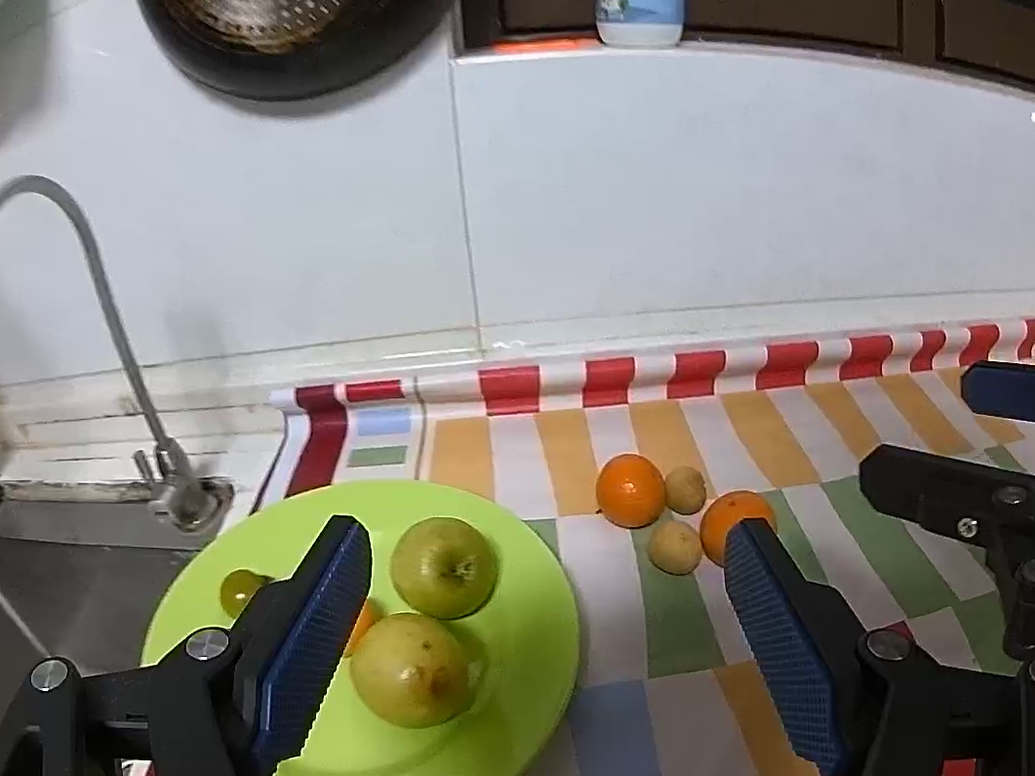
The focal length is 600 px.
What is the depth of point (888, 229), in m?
0.413
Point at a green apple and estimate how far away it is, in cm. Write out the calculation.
Pixel: (443, 562)
Endpoints: (406, 530), (481, 605)
Size in pixels = sqrt((481 - 406)^2 + (605 - 530)^2) = 106 px
Physical size: about 5.0 cm
Distance from the camera = focal length * physical size / size in pixels = 600 * 5.0 / 106 = 28.3 cm
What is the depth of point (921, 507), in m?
0.121
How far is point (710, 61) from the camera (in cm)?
34.5
